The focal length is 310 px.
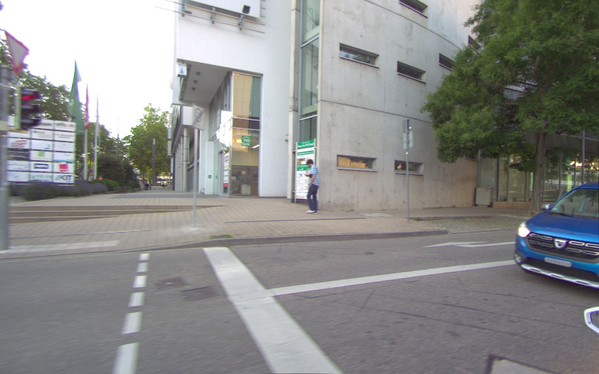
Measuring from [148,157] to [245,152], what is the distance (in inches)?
2634

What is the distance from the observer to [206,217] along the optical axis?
1005 cm

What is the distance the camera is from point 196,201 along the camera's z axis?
1316 cm

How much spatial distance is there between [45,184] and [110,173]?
20.5m

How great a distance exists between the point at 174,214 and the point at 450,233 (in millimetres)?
9037

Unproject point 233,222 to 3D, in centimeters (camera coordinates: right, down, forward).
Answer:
(-204, 94, 918)

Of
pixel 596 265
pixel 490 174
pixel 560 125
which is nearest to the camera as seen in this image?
pixel 596 265

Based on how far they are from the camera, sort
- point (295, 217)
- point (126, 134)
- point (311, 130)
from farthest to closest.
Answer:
point (126, 134), point (311, 130), point (295, 217)

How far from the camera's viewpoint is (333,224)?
969cm

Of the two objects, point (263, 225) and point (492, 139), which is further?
point (492, 139)

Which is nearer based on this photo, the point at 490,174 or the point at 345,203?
the point at 345,203

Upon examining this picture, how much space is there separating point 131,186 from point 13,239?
4347cm

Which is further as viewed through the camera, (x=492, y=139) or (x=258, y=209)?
(x=492, y=139)

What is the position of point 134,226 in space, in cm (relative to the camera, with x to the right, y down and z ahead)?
(-469, 101, 864)

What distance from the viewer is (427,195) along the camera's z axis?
50.7 feet

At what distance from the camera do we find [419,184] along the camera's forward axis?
1500 centimetres

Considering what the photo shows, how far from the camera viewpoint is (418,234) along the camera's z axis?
9245 mm

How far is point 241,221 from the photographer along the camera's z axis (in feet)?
30.5

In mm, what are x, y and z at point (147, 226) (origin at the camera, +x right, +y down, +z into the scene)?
(-4347, 1001, 8629)

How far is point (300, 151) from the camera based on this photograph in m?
13.1

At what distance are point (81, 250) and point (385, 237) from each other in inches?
285

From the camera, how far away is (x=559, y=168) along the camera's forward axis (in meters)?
23.9

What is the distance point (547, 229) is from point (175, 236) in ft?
24.0
